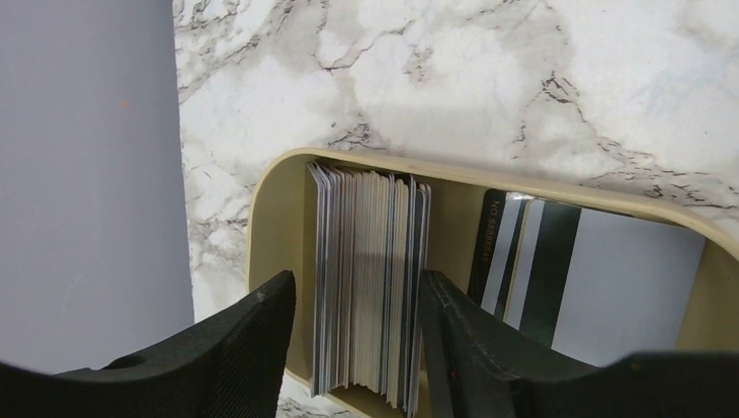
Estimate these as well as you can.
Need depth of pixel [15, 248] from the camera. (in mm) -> Roughly 270 mm
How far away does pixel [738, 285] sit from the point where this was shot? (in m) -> Roughly 0.127 m
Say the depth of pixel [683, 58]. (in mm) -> Roughly 136 mm
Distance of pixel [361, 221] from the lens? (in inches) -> Roughly 6.4 in
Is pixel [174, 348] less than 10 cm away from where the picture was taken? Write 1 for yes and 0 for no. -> 1
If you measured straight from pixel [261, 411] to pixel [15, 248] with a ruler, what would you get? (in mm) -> Roughly 257 mm
